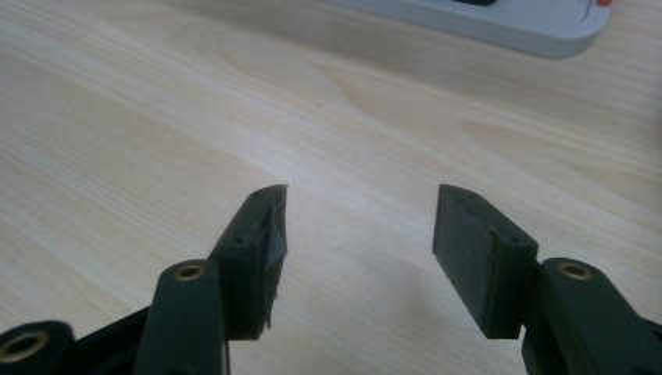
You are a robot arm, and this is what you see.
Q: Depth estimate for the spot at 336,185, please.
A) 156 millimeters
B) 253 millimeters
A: A) 156 millimeters
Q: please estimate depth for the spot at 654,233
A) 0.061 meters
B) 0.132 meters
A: B) 0.132 meters
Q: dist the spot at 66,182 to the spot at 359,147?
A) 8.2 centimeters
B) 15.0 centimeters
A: B) 15.0 centimeters
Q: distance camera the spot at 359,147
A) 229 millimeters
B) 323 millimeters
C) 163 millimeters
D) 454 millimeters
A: C) 163 millimeters
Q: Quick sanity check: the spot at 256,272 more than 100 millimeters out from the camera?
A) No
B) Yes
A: A) No
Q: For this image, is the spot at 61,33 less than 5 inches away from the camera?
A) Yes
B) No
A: B) No
